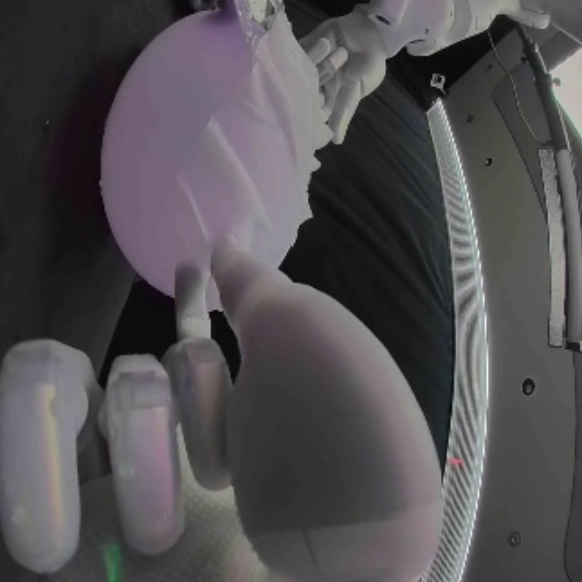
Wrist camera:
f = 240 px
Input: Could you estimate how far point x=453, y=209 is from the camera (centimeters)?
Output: 151.3 centimeters.
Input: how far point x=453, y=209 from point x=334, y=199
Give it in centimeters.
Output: 111.5 centimeters.
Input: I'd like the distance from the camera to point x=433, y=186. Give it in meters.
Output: 1.473 meters.
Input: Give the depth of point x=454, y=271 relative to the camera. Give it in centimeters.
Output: 138.0 centimeters.
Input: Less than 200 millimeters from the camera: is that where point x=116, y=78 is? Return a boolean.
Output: True
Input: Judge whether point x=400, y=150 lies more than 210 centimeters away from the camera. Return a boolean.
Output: False
